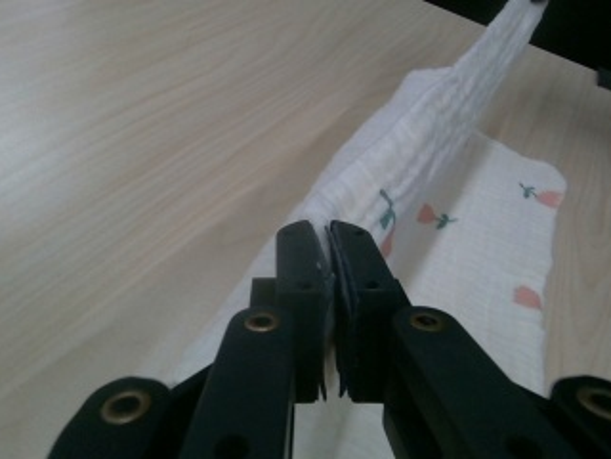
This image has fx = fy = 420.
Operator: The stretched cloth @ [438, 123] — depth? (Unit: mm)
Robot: 207 mm
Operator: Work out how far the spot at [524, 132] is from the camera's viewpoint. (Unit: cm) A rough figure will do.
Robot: 35 cm
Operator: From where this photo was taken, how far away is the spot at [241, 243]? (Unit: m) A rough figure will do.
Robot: 0.22 m
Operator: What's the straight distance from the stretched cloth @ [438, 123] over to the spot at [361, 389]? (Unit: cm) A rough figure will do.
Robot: 16 cm
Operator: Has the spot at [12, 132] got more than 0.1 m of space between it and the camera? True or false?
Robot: true
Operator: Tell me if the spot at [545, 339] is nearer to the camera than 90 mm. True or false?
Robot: false
